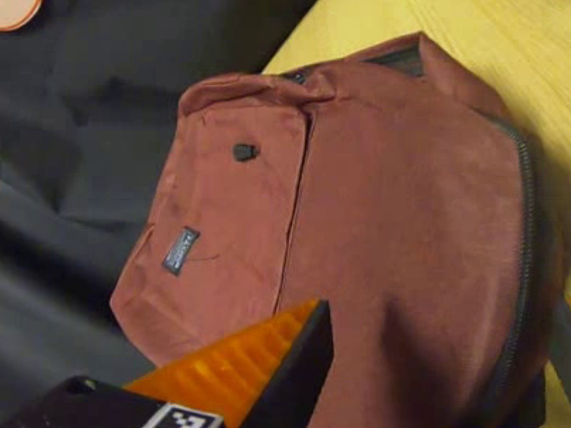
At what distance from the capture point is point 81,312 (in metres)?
0.71

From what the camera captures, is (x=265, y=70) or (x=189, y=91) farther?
(x=265, y=70)

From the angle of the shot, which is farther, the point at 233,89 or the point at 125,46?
the point at 125,46

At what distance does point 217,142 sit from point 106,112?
0.49 m

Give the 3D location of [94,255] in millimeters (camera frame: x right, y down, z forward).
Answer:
(-347, 97, 766)

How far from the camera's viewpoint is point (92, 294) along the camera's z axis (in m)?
0.74

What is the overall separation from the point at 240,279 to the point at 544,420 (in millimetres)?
235

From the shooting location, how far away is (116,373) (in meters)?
0.68

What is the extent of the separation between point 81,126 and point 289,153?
64.8cm

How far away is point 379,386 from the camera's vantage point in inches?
6.83

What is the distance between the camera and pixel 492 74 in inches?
9.24

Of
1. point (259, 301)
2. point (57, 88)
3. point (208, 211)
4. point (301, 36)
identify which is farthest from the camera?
point (57, 88)

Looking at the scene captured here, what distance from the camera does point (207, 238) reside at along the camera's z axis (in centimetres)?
38.7

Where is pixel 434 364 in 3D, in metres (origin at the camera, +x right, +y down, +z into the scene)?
(0.051, 0.066, 0.156)

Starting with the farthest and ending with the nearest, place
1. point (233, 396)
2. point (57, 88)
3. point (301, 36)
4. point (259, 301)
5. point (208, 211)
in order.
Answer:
point (57, 88)
point (301, 36)
point (208, 211)
point (259, 301)
point (233, 396)

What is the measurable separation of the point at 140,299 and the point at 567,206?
1.211 feet

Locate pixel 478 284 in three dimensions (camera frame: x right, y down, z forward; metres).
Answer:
(0.067, 0.031, 0.151)

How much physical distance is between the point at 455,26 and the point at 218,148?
0.23m

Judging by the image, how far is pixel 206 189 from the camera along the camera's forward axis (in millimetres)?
407

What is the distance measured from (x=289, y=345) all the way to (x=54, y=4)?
704 mm

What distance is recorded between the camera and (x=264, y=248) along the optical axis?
1.053ft

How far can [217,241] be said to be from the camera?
37.5 cm

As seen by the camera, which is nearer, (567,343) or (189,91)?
(567,343)
